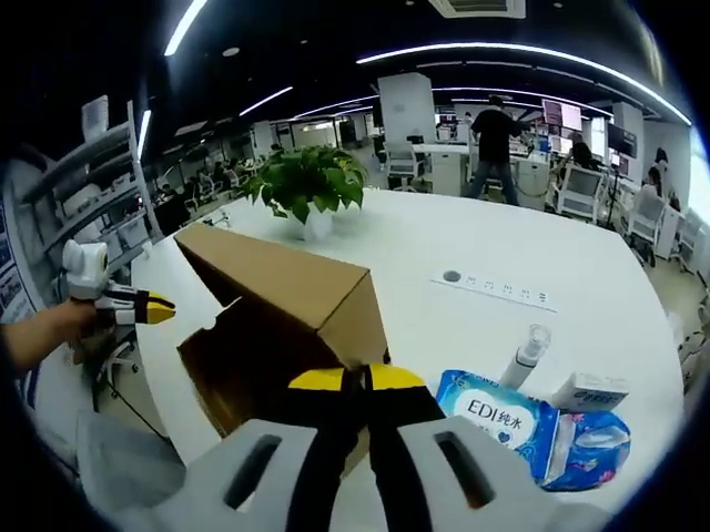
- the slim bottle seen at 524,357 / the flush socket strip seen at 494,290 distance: 24.8 cm
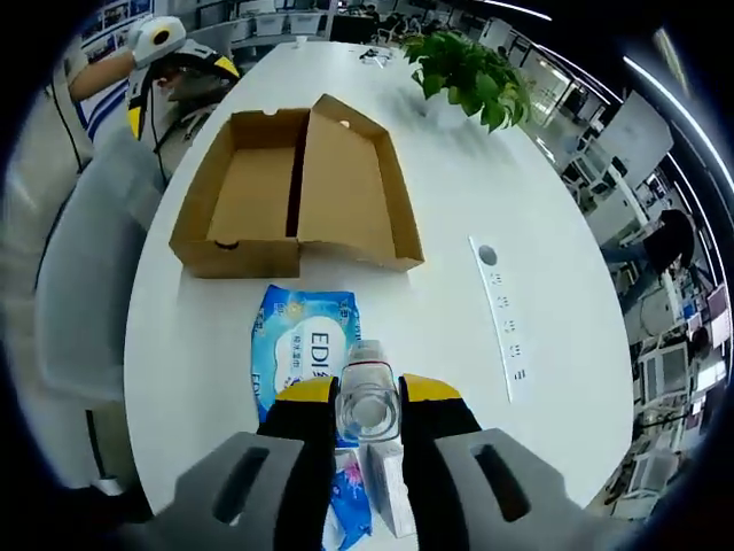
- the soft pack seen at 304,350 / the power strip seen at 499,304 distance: 30.2 cm
